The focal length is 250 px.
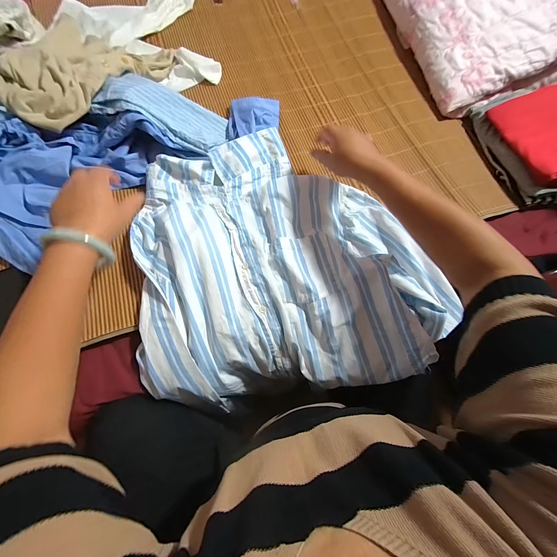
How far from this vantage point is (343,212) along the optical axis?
51.4 centimetres

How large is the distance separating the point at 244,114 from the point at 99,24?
0.484 m

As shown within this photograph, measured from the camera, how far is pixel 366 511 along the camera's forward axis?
0.207 metres

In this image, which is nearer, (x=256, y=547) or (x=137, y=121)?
(x=256, y=547)

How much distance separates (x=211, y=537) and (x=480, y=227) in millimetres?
419

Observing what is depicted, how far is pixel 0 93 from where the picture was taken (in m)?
0.462

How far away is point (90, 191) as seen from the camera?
321mm

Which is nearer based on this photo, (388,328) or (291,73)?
(388,328)

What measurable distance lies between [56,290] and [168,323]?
154 mm

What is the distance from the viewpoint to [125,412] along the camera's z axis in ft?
1.265

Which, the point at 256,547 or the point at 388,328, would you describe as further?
the point at 388,328

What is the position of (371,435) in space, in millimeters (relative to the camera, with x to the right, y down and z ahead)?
(100, 167, 270)

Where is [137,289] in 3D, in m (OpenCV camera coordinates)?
(-0.255, 0.020, 0.458)

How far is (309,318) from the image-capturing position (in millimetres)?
455

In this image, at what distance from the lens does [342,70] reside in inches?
26.82

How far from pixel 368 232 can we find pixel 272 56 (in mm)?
562

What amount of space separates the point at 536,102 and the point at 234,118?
66.3 cm

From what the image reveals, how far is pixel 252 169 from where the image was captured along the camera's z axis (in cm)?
51.4

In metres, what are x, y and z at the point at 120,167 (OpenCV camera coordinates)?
(-0.308, -0.216, 0.494)

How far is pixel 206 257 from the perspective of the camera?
435 millimetres

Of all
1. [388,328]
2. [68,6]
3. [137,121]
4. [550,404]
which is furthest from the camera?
[68,6]

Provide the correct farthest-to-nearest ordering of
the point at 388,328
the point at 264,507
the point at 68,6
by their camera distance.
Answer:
the point at 68,6 → the point at 388,328 → the point at 264,507

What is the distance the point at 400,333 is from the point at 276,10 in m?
0.948
